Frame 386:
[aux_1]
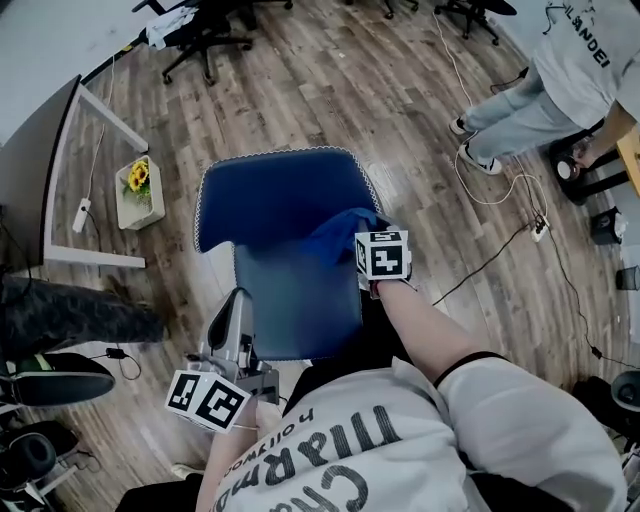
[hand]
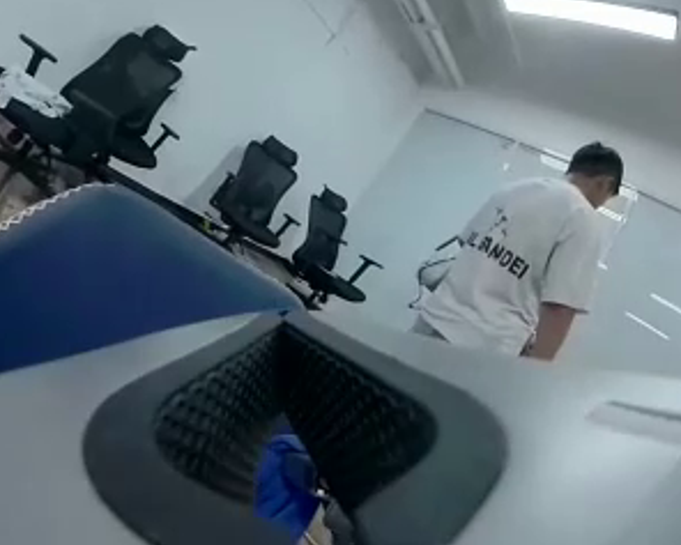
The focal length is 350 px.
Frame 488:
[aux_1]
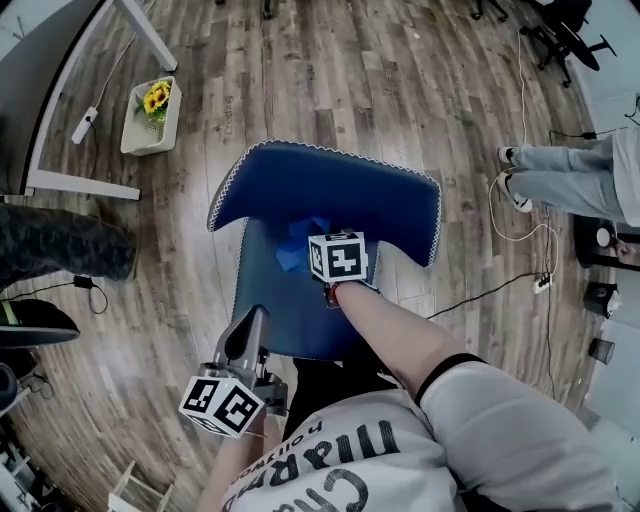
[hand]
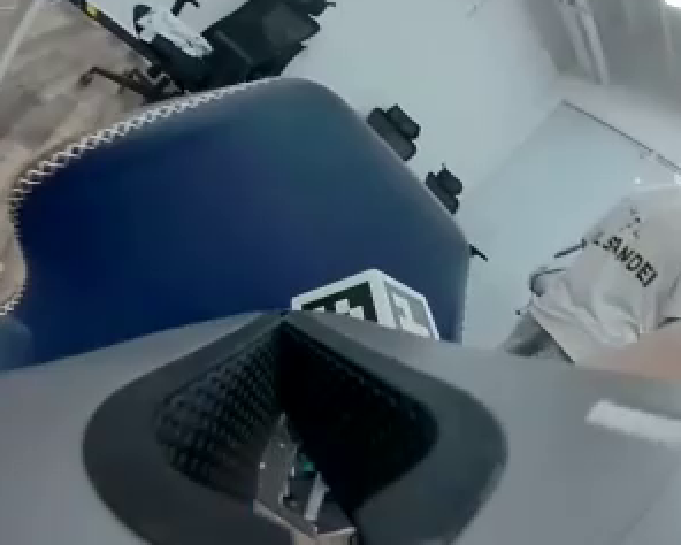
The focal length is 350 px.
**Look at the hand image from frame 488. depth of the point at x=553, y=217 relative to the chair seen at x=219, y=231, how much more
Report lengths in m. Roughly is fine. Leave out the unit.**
2.6

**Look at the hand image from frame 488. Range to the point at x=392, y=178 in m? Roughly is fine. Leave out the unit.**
0.3

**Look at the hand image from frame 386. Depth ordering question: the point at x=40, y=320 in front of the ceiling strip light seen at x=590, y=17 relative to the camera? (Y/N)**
Y

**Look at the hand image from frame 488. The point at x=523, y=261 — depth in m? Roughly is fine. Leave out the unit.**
2.9

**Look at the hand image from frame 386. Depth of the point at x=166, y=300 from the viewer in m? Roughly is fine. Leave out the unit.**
0.3

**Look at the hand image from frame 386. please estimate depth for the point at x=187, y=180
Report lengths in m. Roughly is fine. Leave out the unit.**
2.6

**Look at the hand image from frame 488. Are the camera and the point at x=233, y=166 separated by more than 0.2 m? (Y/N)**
Y

